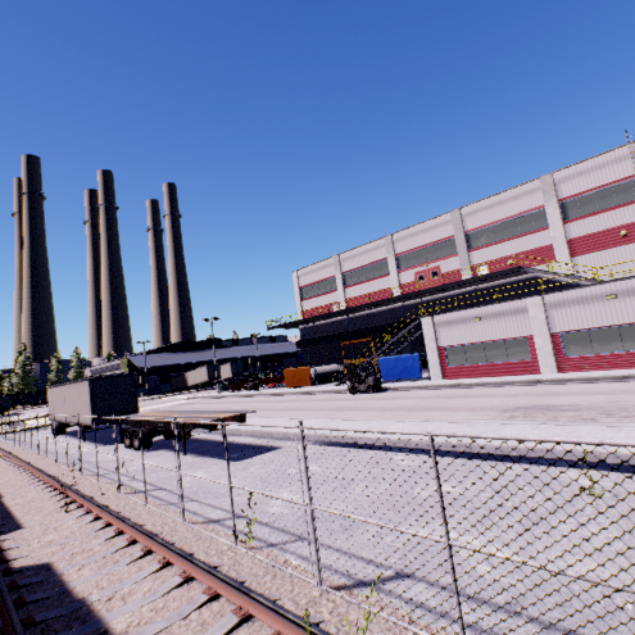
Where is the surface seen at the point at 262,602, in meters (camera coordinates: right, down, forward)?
(-0.64, 3.29, 4.86)

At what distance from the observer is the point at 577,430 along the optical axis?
11.3 metres

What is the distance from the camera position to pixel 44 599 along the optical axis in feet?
20.0

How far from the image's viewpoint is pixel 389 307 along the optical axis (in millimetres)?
44745

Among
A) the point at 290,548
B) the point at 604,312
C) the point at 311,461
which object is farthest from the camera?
the point at 604,312

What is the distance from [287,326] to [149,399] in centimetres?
2858

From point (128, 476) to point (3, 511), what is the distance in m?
3.46

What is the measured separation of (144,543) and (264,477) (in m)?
5.34

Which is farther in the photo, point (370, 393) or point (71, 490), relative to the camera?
point (370, 393)

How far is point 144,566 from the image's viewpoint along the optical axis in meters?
6.75

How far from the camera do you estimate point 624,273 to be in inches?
1151

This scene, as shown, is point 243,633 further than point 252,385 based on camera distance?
No

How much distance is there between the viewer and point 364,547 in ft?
21.8

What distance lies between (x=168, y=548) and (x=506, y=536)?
5563mm

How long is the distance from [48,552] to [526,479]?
32.8 feet

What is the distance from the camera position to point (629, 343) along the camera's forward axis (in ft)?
75.9

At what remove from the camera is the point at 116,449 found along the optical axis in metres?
11.6

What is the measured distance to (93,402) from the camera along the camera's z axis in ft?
78.8

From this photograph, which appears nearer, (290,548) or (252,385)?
(290,548)

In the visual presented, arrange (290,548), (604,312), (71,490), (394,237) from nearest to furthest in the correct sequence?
(290,548), (71,490), (604,312), (394,237)

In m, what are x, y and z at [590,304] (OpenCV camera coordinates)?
(16.17, -0.77, 24.29)

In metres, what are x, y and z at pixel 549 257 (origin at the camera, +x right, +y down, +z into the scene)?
(18.75, -4.88, 33.00)

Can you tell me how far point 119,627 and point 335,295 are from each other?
152 feet
